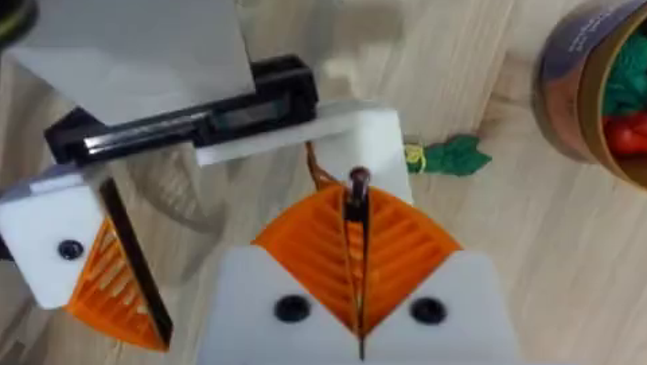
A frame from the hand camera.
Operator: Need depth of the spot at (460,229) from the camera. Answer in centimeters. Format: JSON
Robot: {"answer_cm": 43.3}
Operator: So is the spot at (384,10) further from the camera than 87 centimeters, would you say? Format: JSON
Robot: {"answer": false}
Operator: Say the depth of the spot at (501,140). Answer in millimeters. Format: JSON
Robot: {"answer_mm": 410}
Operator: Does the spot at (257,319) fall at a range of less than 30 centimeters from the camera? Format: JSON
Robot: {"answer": true}
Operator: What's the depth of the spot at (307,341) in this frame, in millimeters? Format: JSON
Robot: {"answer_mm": 129}
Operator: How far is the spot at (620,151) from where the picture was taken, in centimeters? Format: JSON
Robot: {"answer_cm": 37.7}
